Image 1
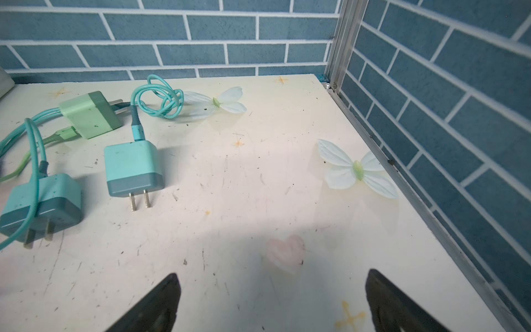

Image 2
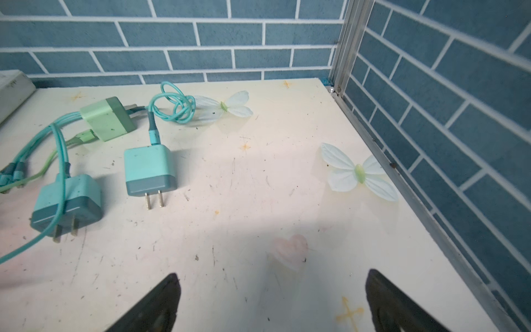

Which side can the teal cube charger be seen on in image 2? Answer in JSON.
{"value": "left"}
